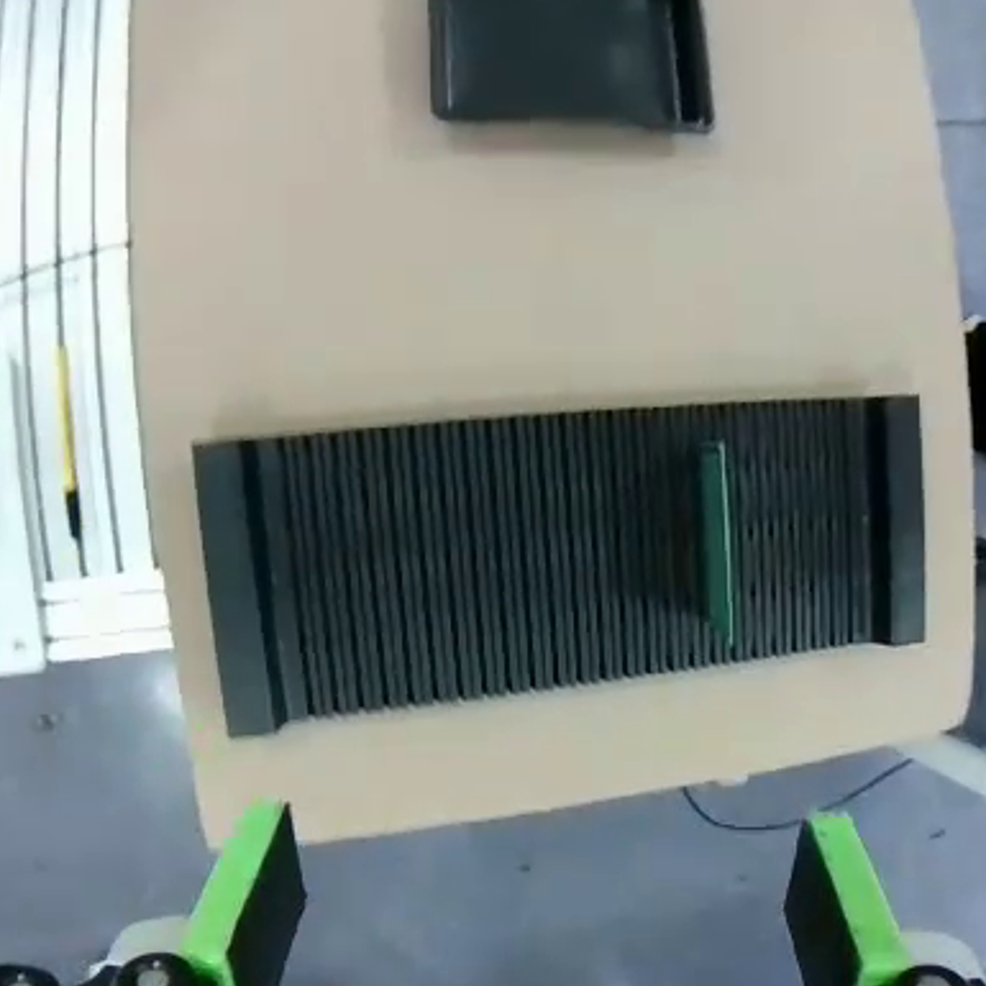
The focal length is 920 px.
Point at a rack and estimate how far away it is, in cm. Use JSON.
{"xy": [480, 580], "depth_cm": 56.7}
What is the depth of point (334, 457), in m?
0.535
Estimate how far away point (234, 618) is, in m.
0.512
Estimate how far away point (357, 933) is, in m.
1.540
